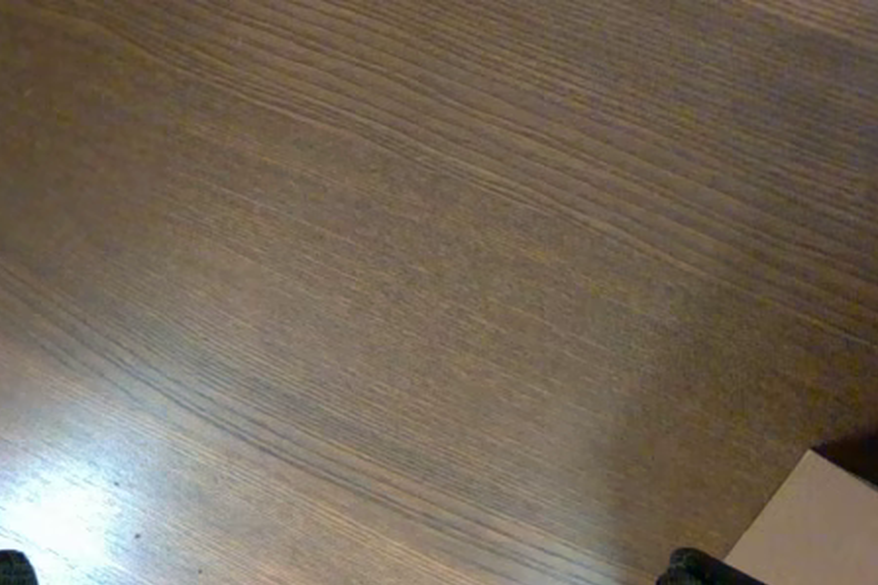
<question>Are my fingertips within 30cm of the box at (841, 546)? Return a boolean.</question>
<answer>true</answer>
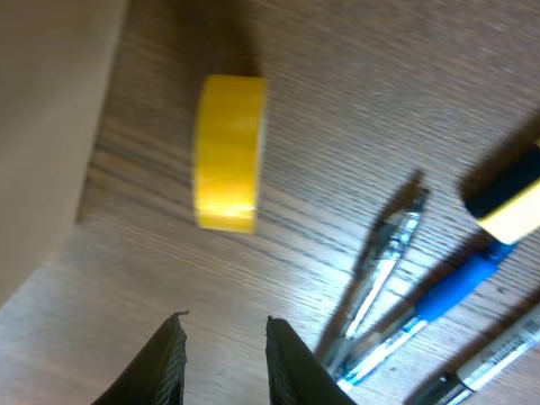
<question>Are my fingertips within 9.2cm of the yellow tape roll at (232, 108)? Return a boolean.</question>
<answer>true</answer>
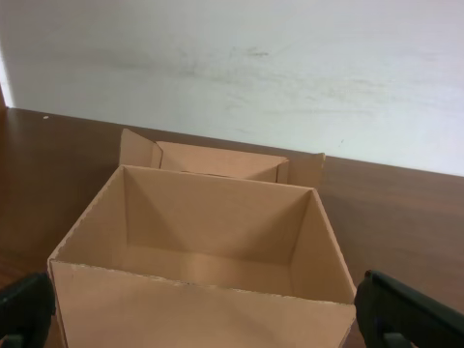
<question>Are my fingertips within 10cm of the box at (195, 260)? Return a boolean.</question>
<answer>false</answer>
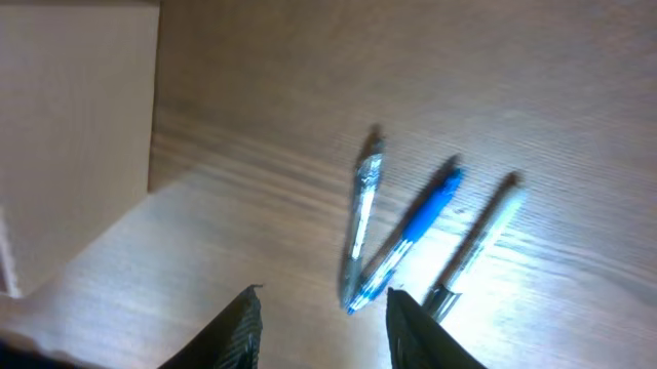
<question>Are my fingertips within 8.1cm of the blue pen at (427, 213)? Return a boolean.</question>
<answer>false</answer>
